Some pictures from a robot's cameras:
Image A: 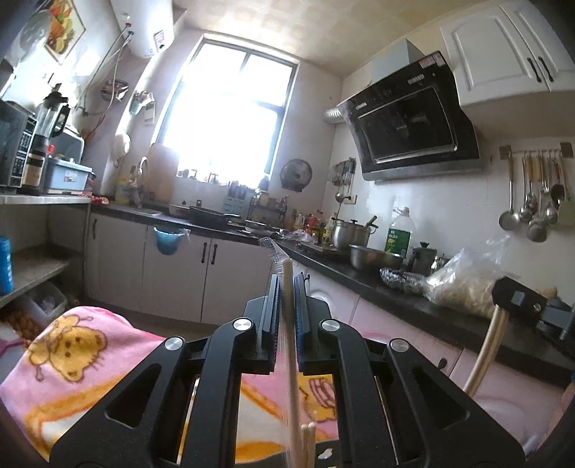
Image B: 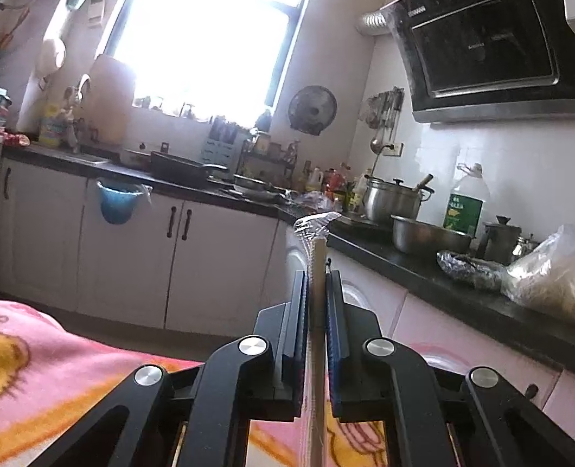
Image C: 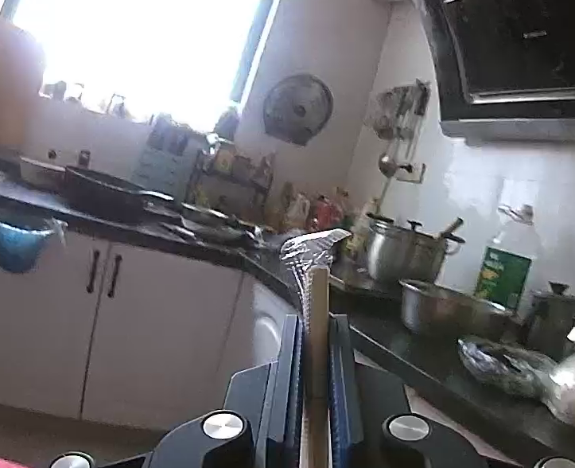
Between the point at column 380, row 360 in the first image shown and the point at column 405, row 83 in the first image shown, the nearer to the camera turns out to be the point at column 380, row 360 in the first image shown.
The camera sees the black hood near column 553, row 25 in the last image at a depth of 102.1 centimeters.
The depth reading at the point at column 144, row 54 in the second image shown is 164.1 centimeters.
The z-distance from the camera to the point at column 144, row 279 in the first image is 114.1 centimeters.
